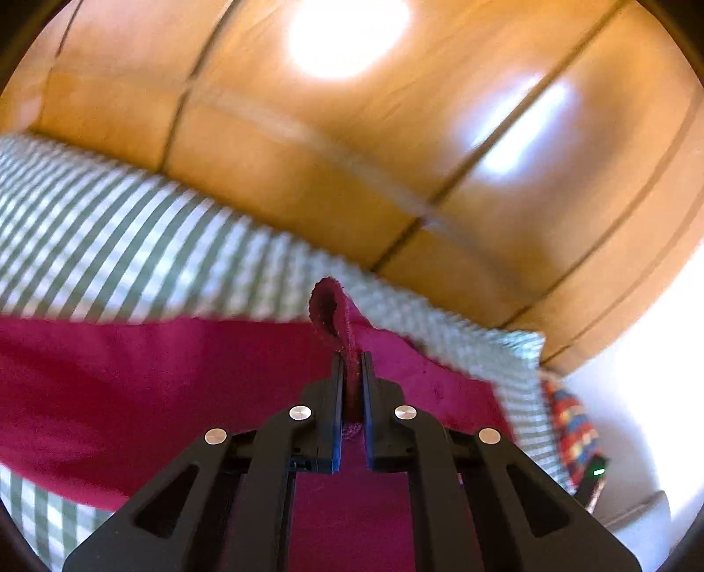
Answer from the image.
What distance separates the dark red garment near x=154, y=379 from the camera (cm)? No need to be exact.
I'd estimate 16 centimeters.
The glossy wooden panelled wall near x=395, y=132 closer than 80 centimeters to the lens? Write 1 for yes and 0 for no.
1
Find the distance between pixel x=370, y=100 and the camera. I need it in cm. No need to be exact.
It's 29 centimeters away.
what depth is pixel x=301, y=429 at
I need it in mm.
Approximately 71 millimeters.
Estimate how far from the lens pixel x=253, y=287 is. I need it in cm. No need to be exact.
It's about 28 centimeters away.
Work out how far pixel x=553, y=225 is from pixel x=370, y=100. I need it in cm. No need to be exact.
~42 centimeters
